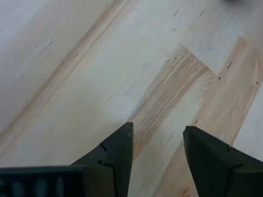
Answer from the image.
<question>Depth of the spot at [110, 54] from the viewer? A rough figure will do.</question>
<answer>Approx. 5 in</answer>
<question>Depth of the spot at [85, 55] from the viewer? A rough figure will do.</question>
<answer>Approx. 5 in</answer>
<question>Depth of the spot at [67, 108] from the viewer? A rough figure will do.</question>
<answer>Approx. 5 in</answer>
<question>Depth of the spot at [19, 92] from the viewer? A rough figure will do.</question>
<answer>Approx. 4 in</answer>
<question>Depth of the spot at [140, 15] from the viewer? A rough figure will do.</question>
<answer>Approx. 5 in</answer>
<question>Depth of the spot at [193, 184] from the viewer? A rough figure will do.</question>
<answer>Approx. 5 in</answer>
